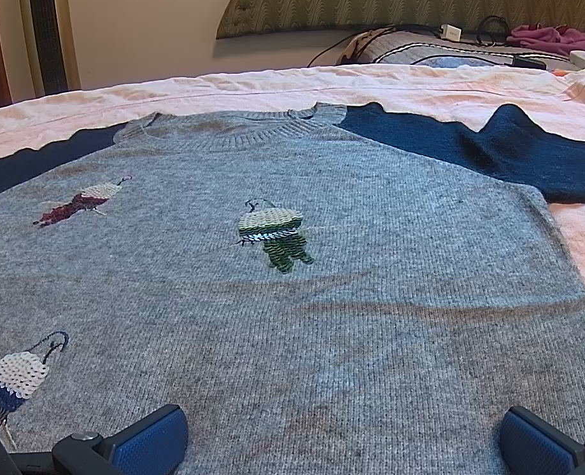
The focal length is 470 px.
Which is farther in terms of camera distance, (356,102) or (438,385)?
(356,102)

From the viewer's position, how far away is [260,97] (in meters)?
0.490

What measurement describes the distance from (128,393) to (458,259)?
0.147 metres

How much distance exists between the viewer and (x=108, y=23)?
120.7cm

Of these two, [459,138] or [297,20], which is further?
[297,20]

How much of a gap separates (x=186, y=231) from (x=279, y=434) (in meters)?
0.138

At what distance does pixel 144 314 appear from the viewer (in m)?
0.190

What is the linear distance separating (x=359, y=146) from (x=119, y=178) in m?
0.172

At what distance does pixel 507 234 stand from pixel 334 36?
1.199 m

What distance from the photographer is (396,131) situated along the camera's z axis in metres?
0.357

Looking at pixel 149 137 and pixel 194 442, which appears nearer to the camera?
pixel 194 442

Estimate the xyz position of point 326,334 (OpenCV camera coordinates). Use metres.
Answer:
(0.012, 0.035, 0.171)

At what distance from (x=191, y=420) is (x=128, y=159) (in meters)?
0.260

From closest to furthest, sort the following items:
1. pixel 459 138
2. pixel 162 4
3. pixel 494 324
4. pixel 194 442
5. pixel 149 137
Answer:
pixel 194 442
pixel 494 324
pixel 459 138
pixel 149 137
pixel 162 4

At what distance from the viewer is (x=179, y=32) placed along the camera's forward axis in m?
1.241

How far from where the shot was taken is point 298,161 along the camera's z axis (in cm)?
31.6

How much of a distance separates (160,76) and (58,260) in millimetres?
1214

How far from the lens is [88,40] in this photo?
122.6 cm

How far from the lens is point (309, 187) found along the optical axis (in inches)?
11.04

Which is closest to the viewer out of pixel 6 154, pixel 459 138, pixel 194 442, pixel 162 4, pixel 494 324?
pixel 194 442

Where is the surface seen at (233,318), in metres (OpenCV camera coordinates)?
(-0.023, 0.031, 0.183)

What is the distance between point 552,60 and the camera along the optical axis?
34.81 inches

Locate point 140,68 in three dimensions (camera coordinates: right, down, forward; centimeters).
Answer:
(-45.1, -50.2, 128.5)
